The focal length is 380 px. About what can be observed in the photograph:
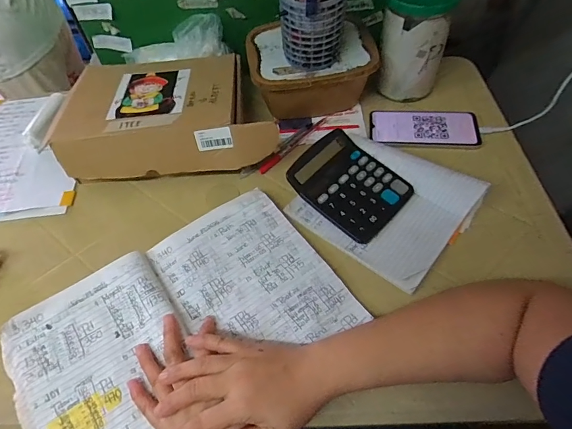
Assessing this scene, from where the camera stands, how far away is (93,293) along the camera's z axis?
454 mm

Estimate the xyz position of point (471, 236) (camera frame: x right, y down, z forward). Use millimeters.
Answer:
(235, 28, 494)

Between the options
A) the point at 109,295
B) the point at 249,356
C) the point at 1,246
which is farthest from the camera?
the point at 1,246

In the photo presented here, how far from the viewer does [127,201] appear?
56.2 cm

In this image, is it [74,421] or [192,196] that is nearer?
[74,421]

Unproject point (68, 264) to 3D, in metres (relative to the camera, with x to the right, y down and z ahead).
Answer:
(-0.298, 0.069, 0.506)

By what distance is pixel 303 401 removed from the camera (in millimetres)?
362

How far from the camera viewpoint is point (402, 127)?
0.602m

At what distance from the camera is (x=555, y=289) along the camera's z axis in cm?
36.8

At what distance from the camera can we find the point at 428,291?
0.458 meters

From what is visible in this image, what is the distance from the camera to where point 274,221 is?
510 mm

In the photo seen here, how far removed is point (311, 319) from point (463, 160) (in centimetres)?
34.0

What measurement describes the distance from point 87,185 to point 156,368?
1.051 feet

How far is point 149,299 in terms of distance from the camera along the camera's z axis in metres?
0.449

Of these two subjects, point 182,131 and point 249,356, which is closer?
point 249,356

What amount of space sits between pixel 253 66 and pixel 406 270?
0.372m

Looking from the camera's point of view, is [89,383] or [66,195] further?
[66,195]

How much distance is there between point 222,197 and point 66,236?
228 mm

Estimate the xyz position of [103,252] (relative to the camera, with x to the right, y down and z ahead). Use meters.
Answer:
(-0.253, 0.053, 0.514)

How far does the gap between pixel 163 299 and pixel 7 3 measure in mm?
970

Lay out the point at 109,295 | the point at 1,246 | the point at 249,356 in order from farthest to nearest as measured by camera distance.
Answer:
the point at 1,246 → the point at 109,295 → the point at 249,356

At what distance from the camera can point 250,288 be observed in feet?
1.522

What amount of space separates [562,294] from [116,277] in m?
0.473
